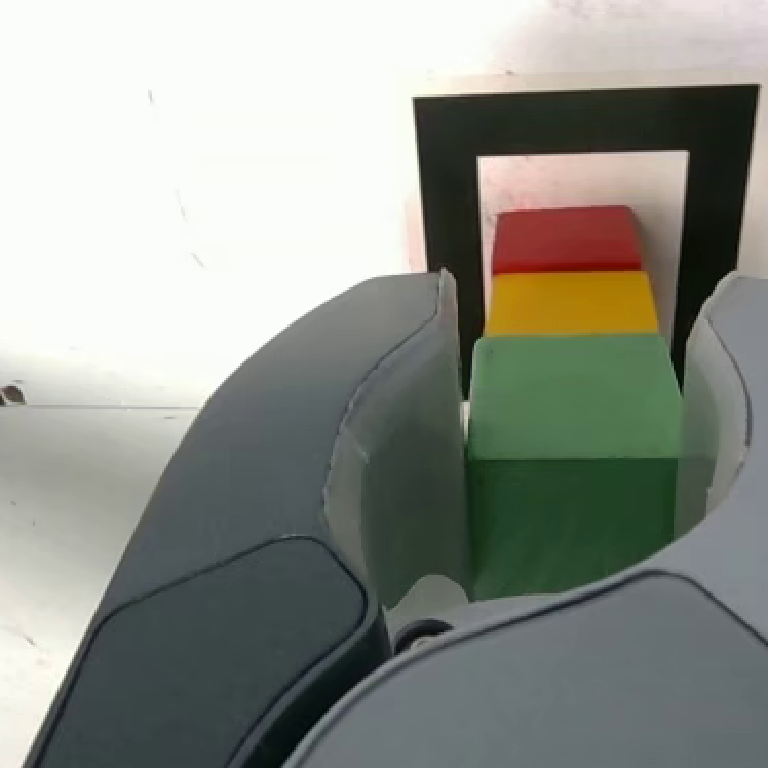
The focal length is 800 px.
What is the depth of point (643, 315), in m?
0.19
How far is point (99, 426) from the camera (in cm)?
30.7
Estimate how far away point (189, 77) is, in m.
0.23
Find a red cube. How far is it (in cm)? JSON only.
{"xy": [586, 239], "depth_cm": 22.6}
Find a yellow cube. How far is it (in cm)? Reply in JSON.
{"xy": [571, 302], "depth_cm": 19.8}
